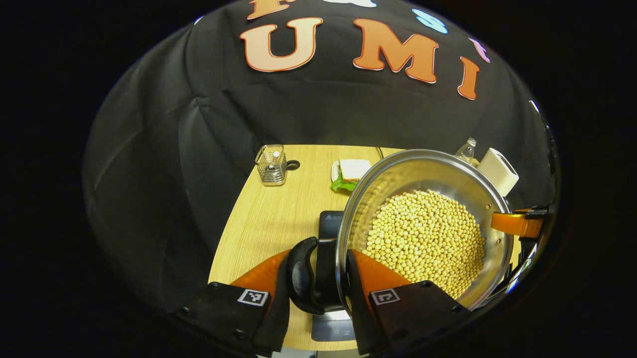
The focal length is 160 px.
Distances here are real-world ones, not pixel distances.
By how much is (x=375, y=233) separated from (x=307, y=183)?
0.30 metres

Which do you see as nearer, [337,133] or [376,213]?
[376,213]

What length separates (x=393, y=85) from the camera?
0.42m

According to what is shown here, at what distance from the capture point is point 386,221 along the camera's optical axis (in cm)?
19.1

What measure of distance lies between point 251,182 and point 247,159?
0.36 metres

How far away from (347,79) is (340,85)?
3.6 cm

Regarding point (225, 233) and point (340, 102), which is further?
point (340, 102)

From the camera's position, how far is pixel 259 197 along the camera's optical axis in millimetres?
415

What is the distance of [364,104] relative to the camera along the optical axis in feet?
1.66

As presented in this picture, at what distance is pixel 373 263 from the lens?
0.351ft

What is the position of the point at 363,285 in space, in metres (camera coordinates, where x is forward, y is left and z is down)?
(0.080, -0.029, 0.078)

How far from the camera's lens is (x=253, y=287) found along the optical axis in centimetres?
7.6

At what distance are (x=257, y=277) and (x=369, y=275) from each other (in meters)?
0.08

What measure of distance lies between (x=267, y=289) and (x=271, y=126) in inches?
25.72

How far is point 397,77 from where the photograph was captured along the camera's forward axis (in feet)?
1.28

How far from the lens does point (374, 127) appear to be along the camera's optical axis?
1.887ft

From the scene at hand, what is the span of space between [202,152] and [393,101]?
813mm

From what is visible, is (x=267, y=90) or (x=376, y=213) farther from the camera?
(x=267, y=90)

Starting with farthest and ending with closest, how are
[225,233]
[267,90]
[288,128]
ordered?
[288,128]
[267,90]
[225,233]

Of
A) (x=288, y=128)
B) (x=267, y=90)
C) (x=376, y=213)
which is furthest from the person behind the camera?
(x=288, y=128)

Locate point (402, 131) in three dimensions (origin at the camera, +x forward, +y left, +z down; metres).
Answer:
(0.568, -0.349, -0.235)

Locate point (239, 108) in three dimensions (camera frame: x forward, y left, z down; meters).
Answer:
(0.526, 0.319, -0.334)

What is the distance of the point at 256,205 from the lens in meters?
0.40
